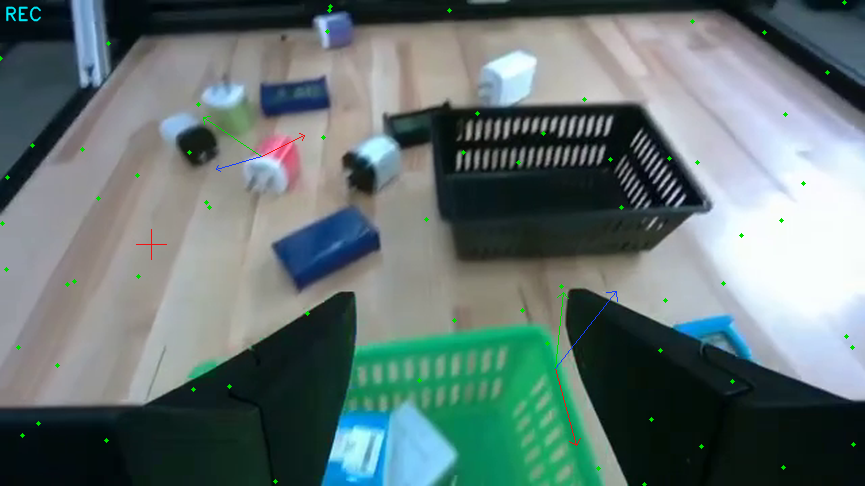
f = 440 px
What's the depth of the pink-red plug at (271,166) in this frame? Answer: It's about 31.6 centimeters away.
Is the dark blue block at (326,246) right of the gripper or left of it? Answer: Hmm, left.
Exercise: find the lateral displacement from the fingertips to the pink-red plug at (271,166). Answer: From here, 12.4 centimeters left.
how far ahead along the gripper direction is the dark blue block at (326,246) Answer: Still 16.5 centimeters.
